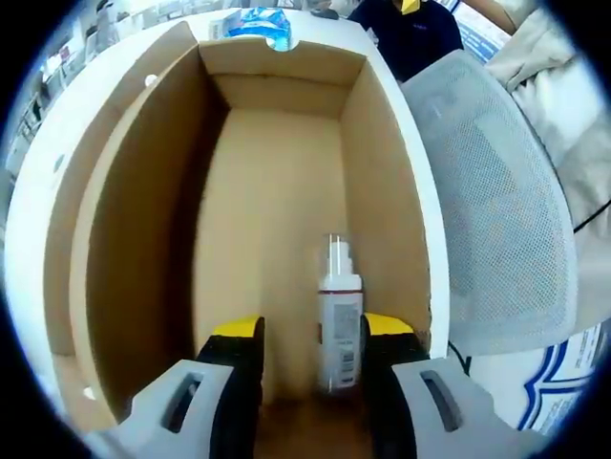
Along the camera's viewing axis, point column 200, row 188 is 151 mm out.
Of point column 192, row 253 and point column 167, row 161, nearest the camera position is point column 167, row 161.
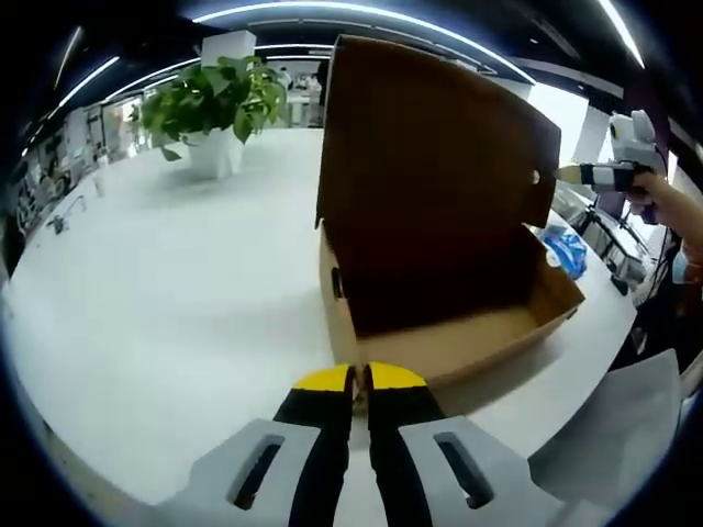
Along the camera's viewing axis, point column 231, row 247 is 292 mm out.
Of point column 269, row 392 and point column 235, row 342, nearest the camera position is point column 269, row 392.
